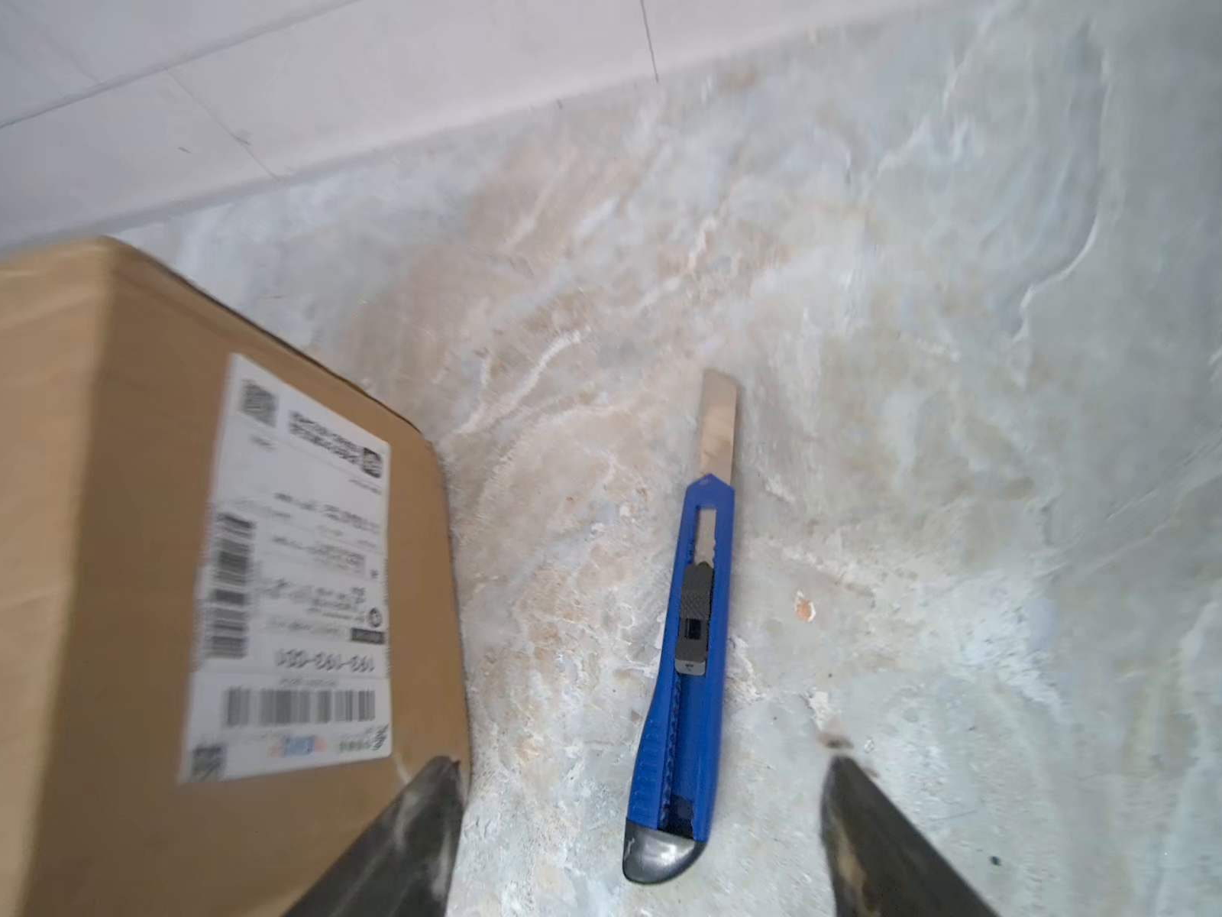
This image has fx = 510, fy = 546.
[request] What's the overall length of the white shipping label at (296,571)?
[reply] I'd guess 12.7 cm.
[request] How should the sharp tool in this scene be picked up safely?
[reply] Hold it by the handle and keep clear of the exposed blade.
[request] I'd like to know the width of the white shipping label at (296,571).
[reply] 7.1 cm
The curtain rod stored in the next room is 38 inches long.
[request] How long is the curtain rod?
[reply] 38 inches
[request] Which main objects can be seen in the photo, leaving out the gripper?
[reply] A cardboard box and a utility knife
[request] I'm trying to figure out if the white shipping label at (296,571) or the blue utility knife at (690,635) is closer to the camera. Which?
[reply] Should be the white shipping label.
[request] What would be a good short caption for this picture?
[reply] Box cutter beside a labelled parcel
